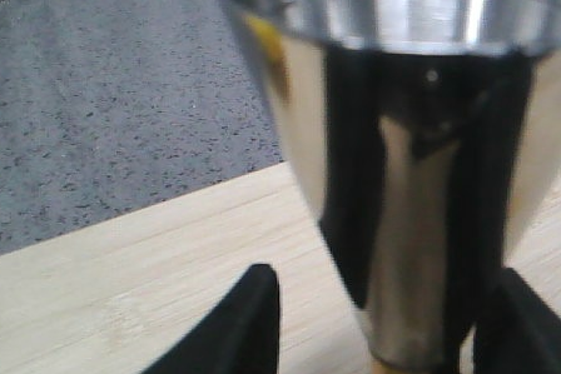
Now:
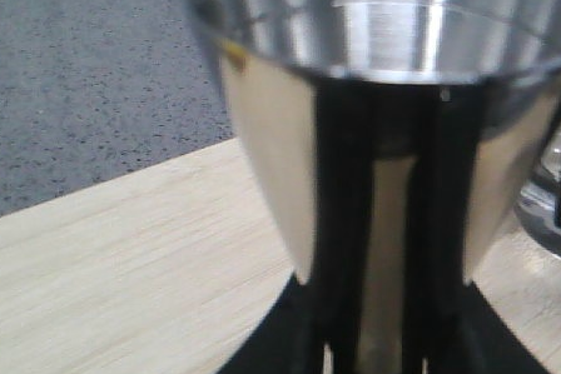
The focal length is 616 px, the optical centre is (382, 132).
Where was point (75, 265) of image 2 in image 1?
[242, 249]
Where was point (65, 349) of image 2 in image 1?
hidden
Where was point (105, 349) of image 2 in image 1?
hidden
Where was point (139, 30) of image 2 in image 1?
hidden
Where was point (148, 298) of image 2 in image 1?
[317, 285]
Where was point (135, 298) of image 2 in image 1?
[305, 284]
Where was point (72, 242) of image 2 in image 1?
[237, 225]
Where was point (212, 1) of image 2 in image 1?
on the gripper
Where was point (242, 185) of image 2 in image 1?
hidden
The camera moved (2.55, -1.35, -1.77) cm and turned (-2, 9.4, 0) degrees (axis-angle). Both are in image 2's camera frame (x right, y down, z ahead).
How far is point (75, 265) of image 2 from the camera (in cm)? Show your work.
Match in image 1: (242, 249)
Lens distortion: small
Corrected for the turn = (242, 249) rotated by (2, -9.4, 0) degrees = (132, 232)
Parallax in x = 132 - 75 = 57 px
Pixels from centre = 132 - 382 = -250 px
Depth = (focal length × move right - pixels from centre × move ahead) / parallax = (616 × 2.55 - (-250) × (-1.77)) / 57 = (1570.8 - 442.5) / 57 = 1128.3 / 57 = 19.8 cm
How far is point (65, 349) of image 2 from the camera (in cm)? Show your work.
Match in image 1: hidden, so can't triangulate
Depth ≈ 18.0 cm
